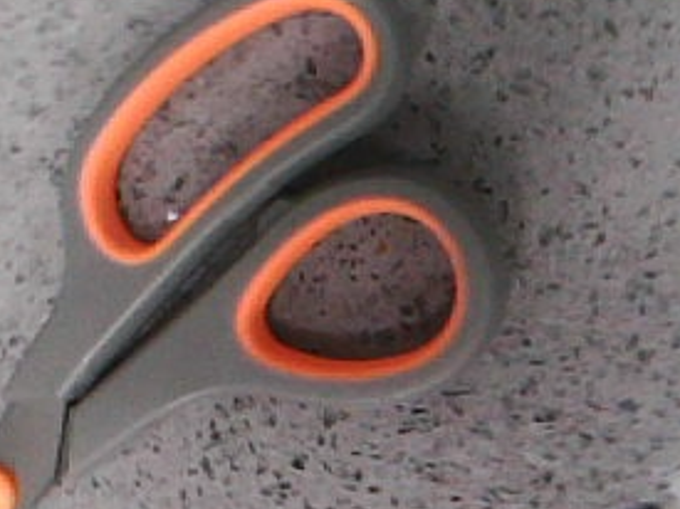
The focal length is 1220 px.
| the spot at (599, 92) z-depth | 20 centimetres |
| spatial distance the spot at (184, 87) to the spot at (656, 379) | 10 centimetres |
| point-to-point distance the spot at (149, 223)–the spot at (599, 92) | 9 centimetres |
